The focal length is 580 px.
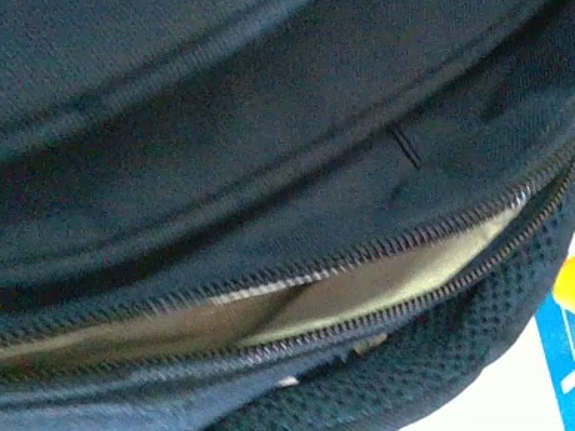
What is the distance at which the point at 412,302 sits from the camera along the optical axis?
13.5 centimetres

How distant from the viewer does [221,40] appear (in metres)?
0.116

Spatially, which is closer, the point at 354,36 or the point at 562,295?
the point at 354,36

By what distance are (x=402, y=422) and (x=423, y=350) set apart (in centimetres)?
1.9

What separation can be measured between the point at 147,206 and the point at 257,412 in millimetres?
54

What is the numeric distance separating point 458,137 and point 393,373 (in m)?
0.062

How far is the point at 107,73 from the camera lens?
0.366 ft

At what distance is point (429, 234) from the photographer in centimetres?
12.5

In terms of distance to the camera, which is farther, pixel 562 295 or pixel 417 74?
pixel 562 295

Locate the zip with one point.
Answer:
[320, 270]

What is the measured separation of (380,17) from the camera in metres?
0.134

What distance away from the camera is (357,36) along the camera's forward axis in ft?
0.436

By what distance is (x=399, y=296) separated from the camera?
0.134 meters

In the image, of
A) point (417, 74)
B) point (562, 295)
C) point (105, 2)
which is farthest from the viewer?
point (562, 295)

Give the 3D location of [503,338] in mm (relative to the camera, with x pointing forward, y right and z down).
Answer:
(151, 59, 33)

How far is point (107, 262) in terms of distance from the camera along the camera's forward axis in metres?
0.123

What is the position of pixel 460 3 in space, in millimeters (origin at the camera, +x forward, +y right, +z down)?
(140, 41, -51)

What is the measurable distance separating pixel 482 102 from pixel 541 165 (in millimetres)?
26

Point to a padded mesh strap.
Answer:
(380, 388)
